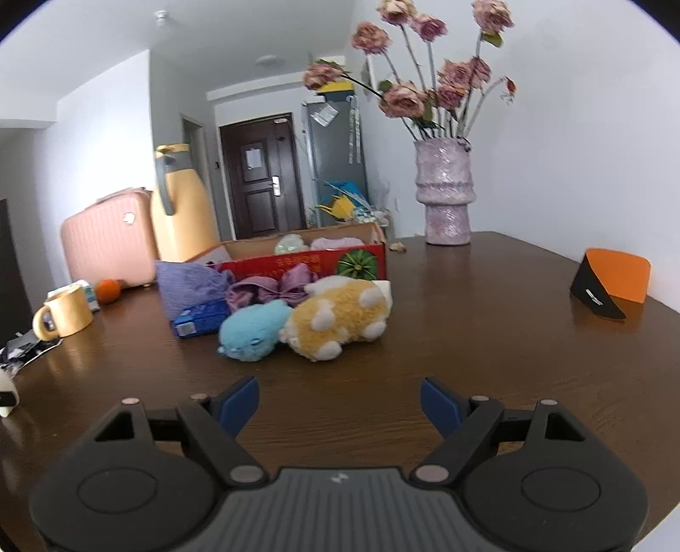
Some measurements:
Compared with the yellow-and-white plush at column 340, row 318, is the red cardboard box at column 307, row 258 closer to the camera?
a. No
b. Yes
a
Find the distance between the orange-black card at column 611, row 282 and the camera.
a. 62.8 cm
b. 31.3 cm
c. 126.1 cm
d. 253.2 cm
b
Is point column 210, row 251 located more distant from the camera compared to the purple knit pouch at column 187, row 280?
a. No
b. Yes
b
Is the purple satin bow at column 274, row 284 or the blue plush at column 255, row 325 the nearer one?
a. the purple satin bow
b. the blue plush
b
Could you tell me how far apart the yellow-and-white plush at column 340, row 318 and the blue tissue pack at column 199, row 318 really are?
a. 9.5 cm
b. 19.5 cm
b
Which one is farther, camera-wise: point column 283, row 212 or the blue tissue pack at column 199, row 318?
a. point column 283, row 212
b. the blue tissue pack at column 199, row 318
a
